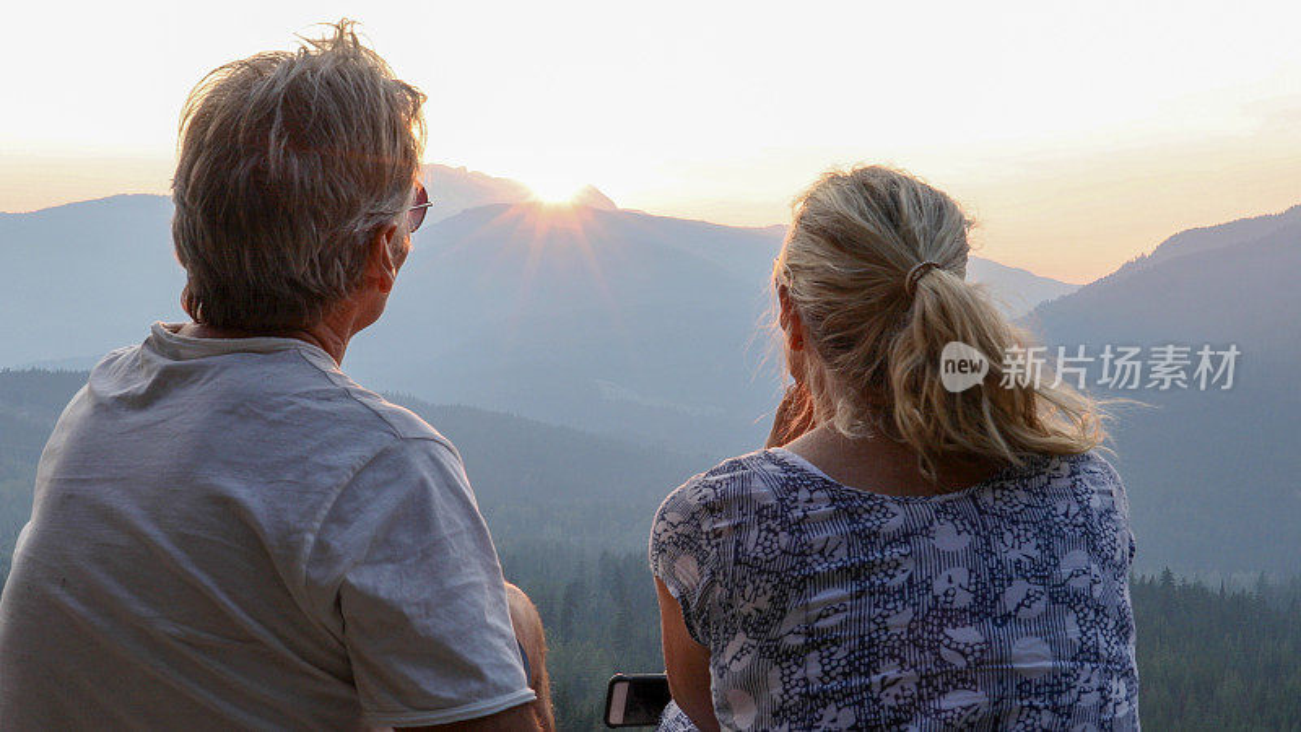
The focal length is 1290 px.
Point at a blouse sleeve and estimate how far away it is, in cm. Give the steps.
Location: (685, 555)
Opposite edges: (677, 490), (696, 641)
Apparent size = sqrt((696 - 677)**2 + (641 - 490)**2) = 152 px
Actual size ~ 13.0 cm
Depth = focal length * actual size / apparent size = 1290 * 13.0 / 152 = 110.3 cm
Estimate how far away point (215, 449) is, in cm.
83.4
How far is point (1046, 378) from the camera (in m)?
1.14
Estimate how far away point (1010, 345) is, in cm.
110.8
